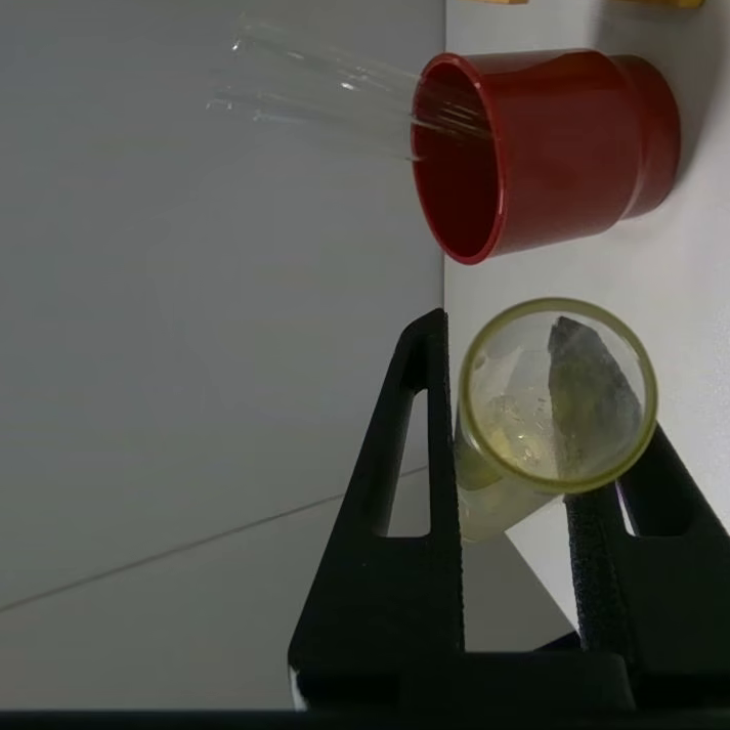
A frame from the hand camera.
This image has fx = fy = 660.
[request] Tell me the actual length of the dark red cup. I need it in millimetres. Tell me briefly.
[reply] 114mm end to end.
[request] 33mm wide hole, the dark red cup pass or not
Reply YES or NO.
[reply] NO
